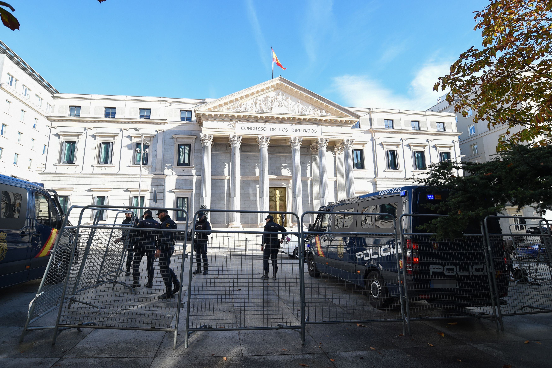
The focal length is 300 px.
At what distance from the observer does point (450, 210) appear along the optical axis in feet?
16.5

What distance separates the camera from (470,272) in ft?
16.2

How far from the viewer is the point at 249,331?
179 inches

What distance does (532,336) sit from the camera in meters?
4.48

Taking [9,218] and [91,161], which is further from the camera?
[91,161]

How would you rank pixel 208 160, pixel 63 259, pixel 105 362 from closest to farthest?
1. pixel 105 362
2. pixel 63 259
3. pixel 208 160

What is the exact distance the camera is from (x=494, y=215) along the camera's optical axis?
4.46 metres

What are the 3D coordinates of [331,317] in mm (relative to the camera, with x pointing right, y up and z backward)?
(969, -2316, -5164)

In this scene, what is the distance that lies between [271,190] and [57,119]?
2144 centimetres

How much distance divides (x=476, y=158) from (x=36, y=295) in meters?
47.3

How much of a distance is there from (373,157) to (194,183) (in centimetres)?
1930

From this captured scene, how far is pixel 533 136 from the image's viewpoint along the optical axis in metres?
6.53

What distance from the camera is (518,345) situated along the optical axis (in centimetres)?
412

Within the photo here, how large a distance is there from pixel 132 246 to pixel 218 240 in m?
2.21

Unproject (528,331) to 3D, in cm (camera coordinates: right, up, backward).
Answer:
(398, -233, -470)

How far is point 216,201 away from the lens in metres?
29.0

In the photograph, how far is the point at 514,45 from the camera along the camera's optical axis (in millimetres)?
6328

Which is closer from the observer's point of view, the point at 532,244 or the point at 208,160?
the point at 532,244

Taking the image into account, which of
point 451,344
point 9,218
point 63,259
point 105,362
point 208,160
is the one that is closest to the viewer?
point 105,362

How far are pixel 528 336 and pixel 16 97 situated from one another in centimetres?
3959

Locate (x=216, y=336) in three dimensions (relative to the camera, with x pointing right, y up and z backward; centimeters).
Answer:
(-85, -219, -429)

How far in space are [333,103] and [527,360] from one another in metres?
27.3

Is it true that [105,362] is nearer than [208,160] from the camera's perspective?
Yes
